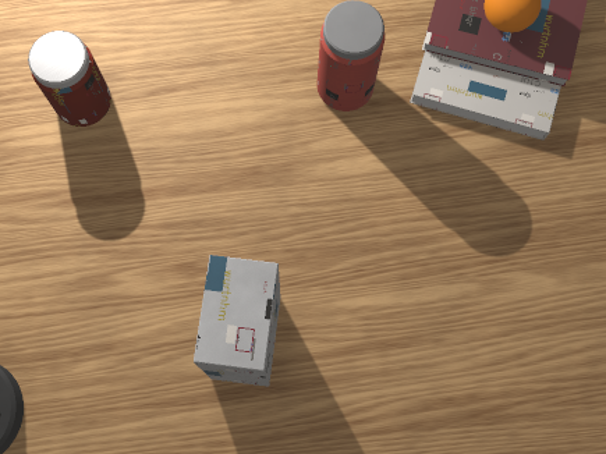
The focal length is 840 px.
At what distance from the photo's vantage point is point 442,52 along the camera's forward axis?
3.266 ft

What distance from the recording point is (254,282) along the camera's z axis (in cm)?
76.9

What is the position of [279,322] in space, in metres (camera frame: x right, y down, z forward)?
(-0.027, 0.107, 0.938)

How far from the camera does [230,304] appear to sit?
0.76m

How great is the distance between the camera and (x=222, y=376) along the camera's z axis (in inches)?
34.15

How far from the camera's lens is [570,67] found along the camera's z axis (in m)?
0.98

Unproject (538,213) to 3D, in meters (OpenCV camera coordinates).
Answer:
(0.270, -0.015, 0.975)

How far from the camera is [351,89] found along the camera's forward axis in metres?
0.94

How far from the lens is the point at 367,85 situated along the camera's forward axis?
94.6 centimetres

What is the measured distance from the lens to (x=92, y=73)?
90.9 centimetres

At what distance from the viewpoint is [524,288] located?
3.123ft
